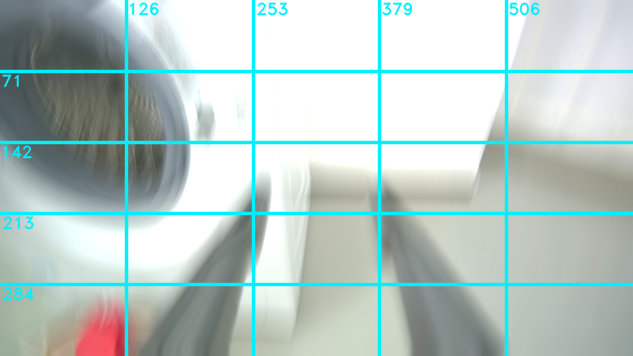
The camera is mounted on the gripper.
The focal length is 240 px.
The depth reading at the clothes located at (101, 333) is 39.6 cm.
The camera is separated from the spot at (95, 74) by 63.0 cm.
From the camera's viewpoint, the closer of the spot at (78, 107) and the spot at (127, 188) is the spot at (127, 188).
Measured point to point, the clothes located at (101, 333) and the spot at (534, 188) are 146.2 cm apart.
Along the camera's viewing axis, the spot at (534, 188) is 100.6 cm out.
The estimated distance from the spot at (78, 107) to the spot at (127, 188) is 31.0 cm.
